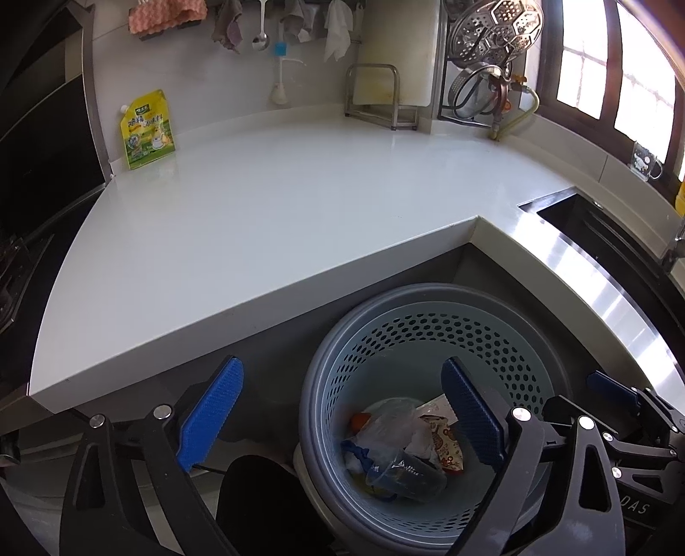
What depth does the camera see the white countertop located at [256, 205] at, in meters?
Maybe 0.254 m.
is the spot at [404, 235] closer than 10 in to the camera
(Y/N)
Y
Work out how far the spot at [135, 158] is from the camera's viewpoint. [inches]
About 16.3 in.
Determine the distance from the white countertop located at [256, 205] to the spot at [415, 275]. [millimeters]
I'd say 187 mm.
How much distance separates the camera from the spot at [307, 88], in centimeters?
56.3 cm from the camera.
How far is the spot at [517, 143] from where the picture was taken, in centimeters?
Its depth is about 58.7 cm.
